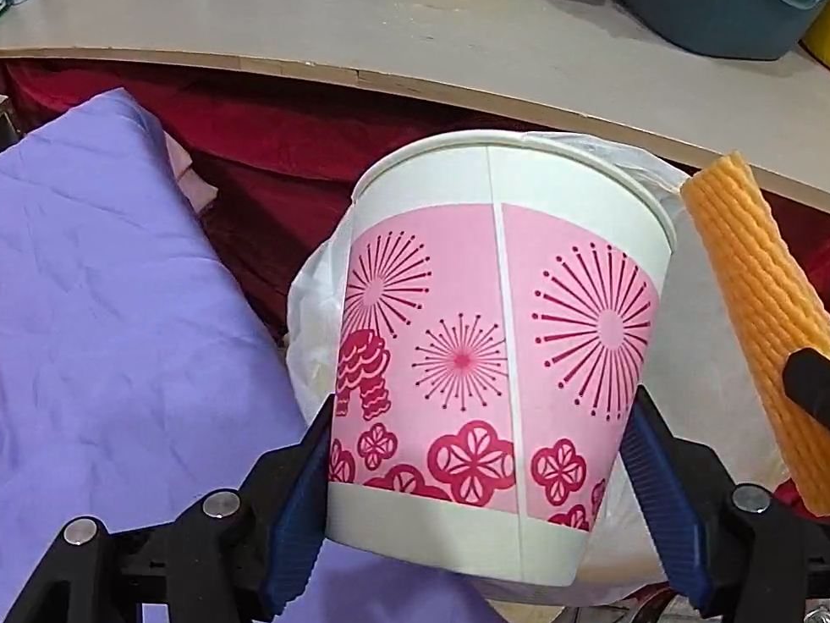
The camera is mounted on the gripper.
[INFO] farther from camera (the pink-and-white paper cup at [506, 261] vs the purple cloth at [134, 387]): purple cloth
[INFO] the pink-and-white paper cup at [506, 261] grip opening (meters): 0.062
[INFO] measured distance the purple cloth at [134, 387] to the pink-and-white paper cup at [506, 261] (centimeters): 23.9
